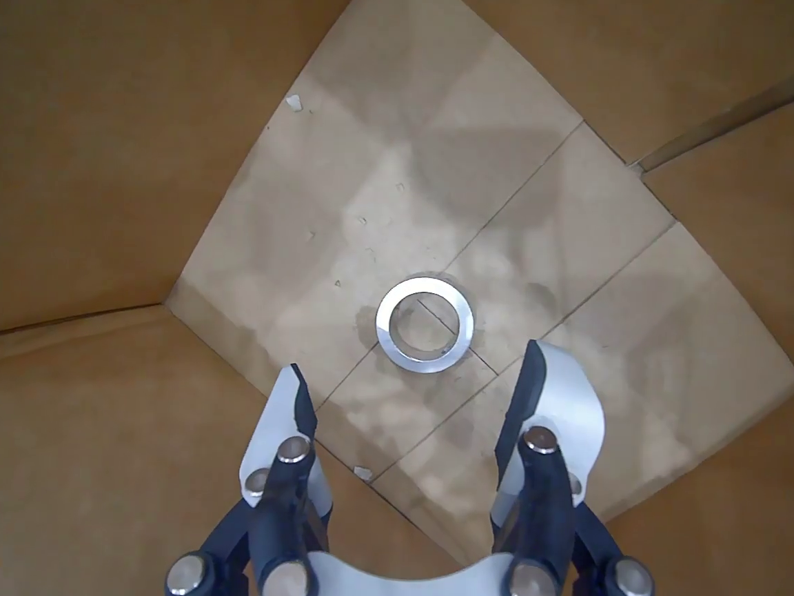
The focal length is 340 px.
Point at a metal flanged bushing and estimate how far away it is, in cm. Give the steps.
Position in the image: (403, 354)
Edge pixels: (375, 324), (473, 324)
Apparent size = 473 - 375 = 98 px
Actual size ≈ 5.2 cm
Distance from the camera = focal length · actual size / apparent size = 340 · 5.2 / 98 = 18.0 cm
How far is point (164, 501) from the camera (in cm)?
14.2
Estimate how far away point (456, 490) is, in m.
0.213
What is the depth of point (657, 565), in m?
0.175
